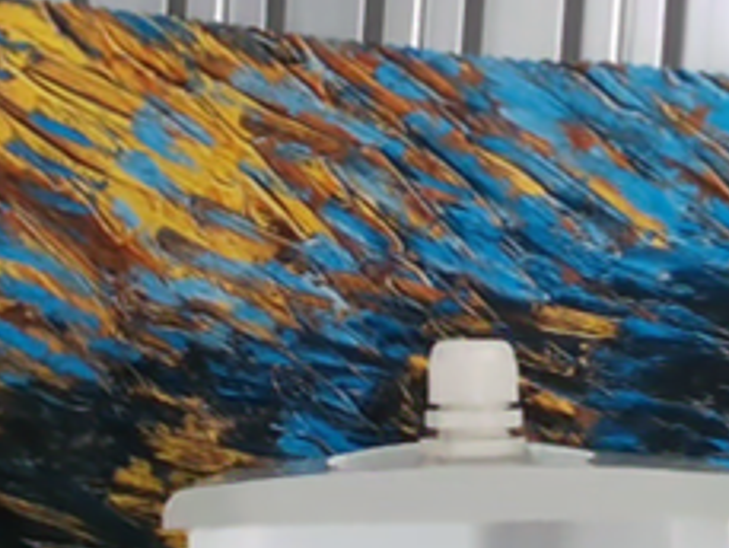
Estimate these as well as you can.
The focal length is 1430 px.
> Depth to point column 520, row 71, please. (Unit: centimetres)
58.8 centimetres
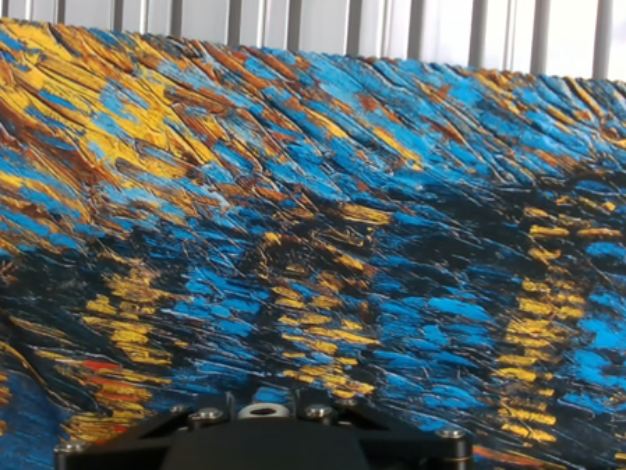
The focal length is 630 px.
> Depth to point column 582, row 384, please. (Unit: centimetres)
44.1 centimetres
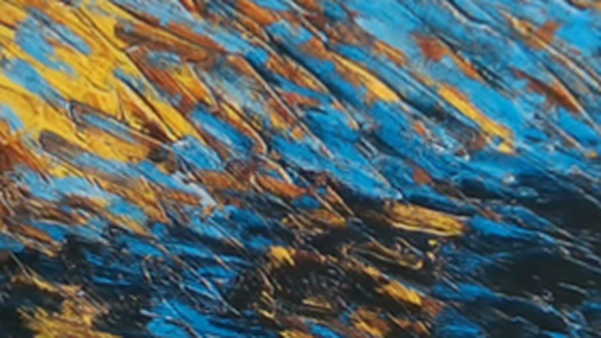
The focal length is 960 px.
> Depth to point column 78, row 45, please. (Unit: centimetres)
43.6 centimetres
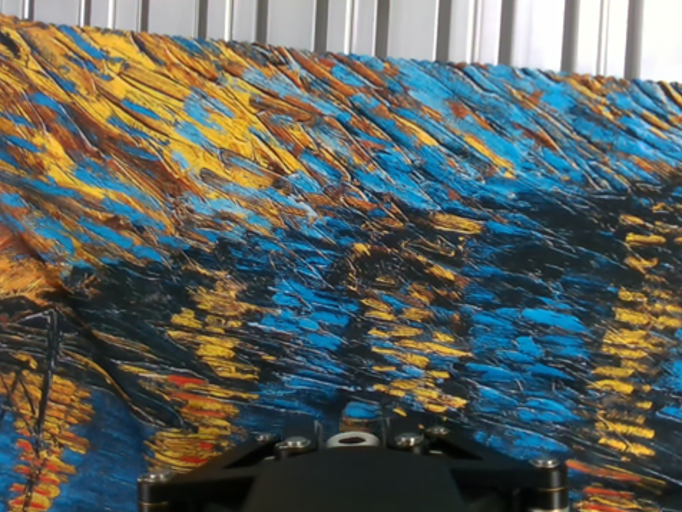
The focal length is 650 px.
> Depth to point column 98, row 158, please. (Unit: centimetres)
44.9 centimetres
